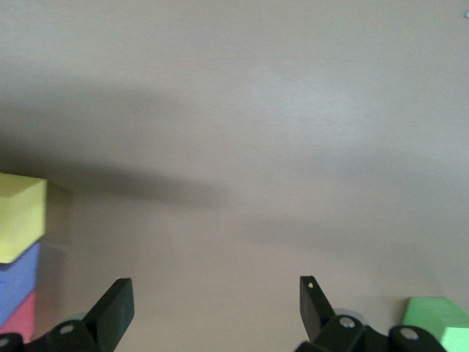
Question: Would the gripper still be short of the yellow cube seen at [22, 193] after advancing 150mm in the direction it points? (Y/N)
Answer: N

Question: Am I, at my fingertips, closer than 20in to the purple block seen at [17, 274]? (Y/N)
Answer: Y

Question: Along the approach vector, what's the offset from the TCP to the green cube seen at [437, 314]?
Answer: 19.0cm

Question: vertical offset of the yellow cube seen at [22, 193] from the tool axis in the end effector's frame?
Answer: 3.3cm up

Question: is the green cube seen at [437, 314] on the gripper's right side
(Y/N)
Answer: Y

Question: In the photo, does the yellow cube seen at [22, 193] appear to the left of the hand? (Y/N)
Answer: Y

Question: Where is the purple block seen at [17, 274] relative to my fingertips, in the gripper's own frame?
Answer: 20.7cm left, 5.1cm down, 11.4cm forward

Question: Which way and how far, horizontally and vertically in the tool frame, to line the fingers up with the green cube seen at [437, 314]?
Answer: 27.9cm right, 14.6cm down

